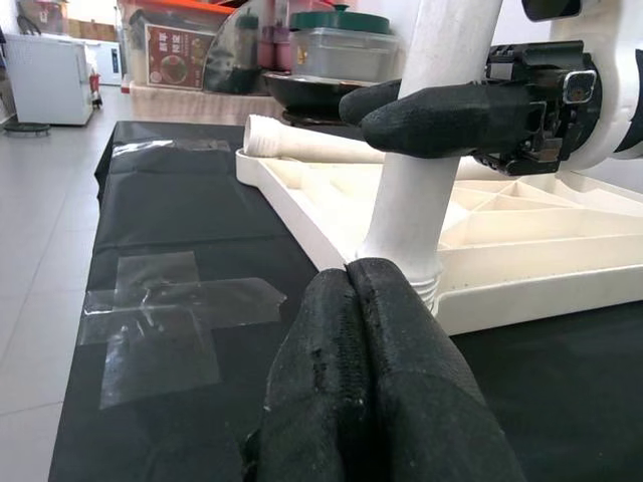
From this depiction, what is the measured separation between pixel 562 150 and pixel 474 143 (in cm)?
4.8

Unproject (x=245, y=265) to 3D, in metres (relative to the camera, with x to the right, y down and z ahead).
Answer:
(-0.065, 0.017, 0.334)

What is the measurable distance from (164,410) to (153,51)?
128.5 cm

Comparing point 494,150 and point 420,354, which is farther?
point 494,150

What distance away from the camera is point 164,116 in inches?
49.89

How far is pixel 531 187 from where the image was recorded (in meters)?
0.527

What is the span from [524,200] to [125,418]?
44.1cm

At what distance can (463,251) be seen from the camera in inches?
11.61

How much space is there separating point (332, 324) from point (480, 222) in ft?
1.214

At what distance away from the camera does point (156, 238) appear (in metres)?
0.358

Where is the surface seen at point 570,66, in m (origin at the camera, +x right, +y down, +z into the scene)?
(0.107, -0.079, 0.177)

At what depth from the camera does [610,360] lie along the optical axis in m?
0.275

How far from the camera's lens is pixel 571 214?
448mm

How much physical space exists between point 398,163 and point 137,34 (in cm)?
130.6

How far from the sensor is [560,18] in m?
0.186

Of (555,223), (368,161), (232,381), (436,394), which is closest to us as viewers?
(436,394)

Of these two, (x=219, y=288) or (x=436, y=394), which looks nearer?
(x=436, y=394)

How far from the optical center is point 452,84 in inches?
6.93

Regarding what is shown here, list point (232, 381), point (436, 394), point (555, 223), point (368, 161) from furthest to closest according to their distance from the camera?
1. point (368, 161)
2. point (555, 223)
3. point (232, 381)
4. point (436, 394)

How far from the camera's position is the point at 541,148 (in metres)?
0.179

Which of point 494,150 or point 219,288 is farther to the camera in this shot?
point 219,288

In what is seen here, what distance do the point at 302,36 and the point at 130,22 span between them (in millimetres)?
516

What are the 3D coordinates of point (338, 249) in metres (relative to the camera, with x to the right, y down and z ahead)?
(0.009, 0.003, 0.288)
